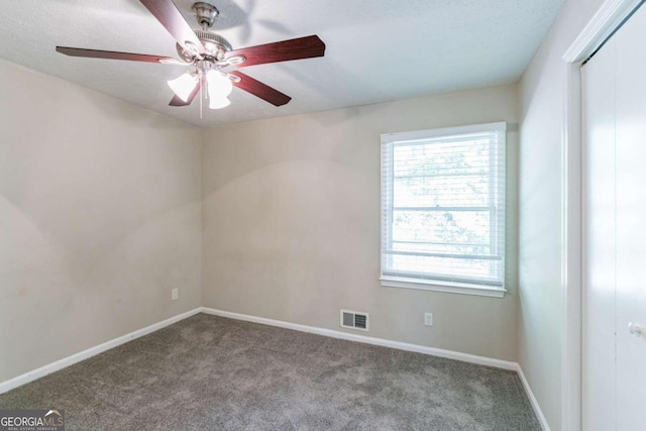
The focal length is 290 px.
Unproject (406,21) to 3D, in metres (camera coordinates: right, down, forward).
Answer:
(0.49, -1.14, 1.71)

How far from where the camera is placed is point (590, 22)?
1.25 m

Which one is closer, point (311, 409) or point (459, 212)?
point (311, 409)

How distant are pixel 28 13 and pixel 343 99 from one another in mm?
2245

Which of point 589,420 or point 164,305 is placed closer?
point 589,420

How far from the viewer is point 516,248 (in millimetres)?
2477

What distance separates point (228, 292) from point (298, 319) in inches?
41.1

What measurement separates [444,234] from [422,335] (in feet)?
3.30

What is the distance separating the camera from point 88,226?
2.70 meters

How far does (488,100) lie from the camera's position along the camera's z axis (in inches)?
101

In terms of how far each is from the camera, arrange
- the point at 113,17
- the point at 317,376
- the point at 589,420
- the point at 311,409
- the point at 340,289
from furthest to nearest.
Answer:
the point at 340,289, the point at 317,376, the point at 311,409, the point at 113,17, the point at 589,420

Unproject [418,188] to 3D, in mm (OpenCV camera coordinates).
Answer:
(925, -264, 2816)

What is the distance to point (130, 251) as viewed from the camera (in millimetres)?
3074

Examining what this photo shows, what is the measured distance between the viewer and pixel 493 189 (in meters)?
2.54

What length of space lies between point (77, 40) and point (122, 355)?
261 cm

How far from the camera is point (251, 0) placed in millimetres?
1539

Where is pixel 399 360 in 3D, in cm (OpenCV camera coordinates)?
(70, 133, 266)

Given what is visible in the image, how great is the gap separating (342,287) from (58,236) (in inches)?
104

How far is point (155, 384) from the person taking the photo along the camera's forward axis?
229 cm

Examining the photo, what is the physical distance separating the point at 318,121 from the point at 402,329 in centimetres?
236

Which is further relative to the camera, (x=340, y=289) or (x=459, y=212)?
(x=340, y=289)

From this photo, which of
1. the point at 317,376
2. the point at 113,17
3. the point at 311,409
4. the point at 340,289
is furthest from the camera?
the point at 340,289

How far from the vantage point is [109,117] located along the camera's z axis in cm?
284
